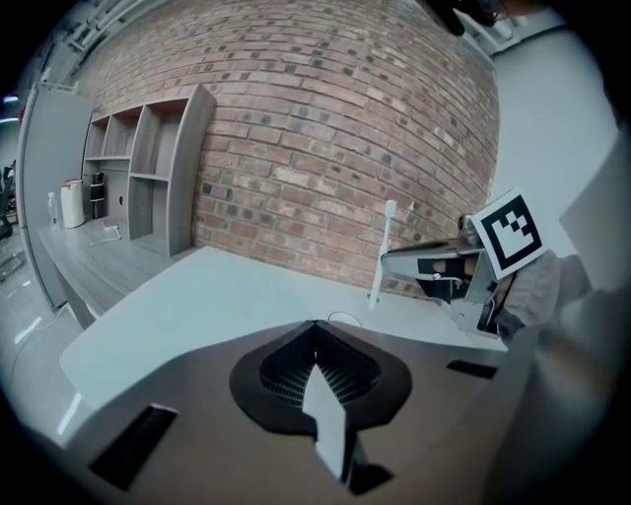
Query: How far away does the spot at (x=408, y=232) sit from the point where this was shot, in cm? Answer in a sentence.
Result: From where the picture was taken, the spot at (x=408, y=232) is about 55.6cm away.
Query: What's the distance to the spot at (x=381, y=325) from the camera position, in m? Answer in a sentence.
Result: From the viewpoint of this photo, the spot at (x=381, y=325) is 0.433m away.
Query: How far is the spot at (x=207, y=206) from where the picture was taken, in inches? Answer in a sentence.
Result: The distance from the camera to the spot at (x=207, y=206) is 19.2in.
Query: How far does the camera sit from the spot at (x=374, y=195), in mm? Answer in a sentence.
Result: The distance from the camera to the spot at (x=374, y=195) is 502mm.
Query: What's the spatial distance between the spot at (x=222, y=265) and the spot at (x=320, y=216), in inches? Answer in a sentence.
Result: The actual distance between the spot at (x=222, y=265) and the spot at (x=320, y=216) is close to 15.3in.
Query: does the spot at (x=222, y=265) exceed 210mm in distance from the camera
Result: yes
